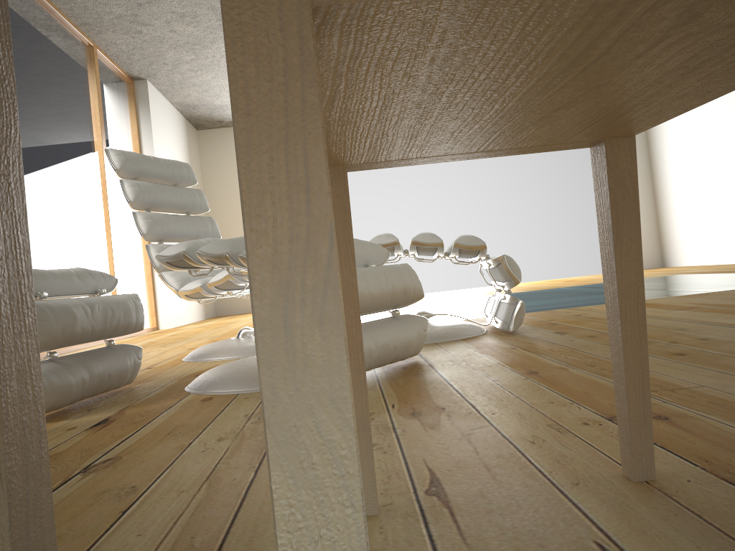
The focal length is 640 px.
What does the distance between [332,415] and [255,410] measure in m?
1.20

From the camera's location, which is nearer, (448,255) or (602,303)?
(448,255)

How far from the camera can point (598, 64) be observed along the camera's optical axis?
0.42 m

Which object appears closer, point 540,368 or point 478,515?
point 478,515

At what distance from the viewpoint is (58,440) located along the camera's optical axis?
1.33 m

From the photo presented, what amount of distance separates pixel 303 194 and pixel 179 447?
991 mm

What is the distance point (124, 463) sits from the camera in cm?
107

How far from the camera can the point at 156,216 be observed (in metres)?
2.82

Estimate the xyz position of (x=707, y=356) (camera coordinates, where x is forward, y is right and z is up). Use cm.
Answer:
(148, 79, -23)

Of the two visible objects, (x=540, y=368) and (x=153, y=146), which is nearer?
(x=540, y=368)

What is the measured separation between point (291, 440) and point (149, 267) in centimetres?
621

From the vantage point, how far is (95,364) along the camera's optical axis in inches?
70.2

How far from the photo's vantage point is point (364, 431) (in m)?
0.70

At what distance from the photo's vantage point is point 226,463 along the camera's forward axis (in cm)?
100

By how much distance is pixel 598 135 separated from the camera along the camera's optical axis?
673 millimetres

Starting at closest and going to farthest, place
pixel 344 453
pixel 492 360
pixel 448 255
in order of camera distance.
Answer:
1. pixel 344 453
2. pixel 492 360
3. pixel 448 255

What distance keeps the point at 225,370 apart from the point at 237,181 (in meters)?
6.76

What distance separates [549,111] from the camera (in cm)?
54

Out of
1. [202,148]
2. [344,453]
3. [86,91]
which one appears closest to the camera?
[344,453]

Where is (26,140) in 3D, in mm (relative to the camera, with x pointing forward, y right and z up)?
(3947, -2113, 721)

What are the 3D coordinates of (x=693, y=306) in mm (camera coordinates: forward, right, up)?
(2692, 1380, -213)

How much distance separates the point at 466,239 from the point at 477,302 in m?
2.54

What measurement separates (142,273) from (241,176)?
6.01m
